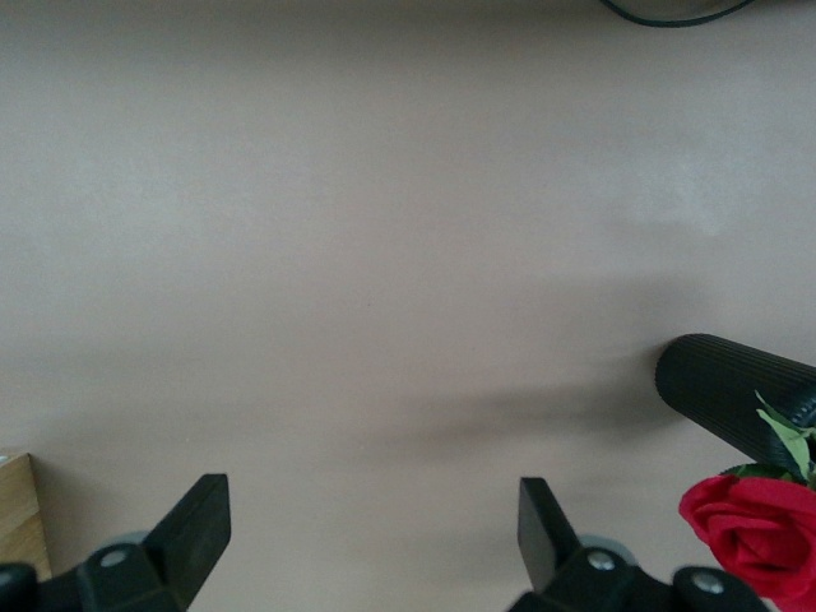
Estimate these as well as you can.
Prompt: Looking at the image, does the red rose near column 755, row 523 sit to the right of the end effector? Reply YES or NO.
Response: YES.

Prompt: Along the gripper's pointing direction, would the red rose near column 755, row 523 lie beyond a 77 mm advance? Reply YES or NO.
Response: NO.

